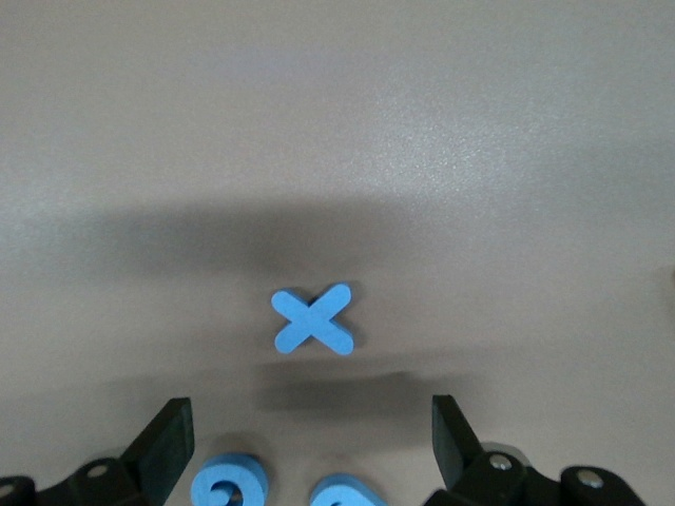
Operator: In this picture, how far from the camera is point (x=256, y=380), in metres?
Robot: 0.173 m.
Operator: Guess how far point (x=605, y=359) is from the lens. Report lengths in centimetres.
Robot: 16.7 cm.
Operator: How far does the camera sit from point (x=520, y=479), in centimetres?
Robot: 9.8 cm.
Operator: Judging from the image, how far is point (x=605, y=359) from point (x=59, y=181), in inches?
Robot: 9.3 in.
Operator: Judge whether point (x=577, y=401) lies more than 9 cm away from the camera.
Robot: Yep.
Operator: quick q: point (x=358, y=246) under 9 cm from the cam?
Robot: Nope.
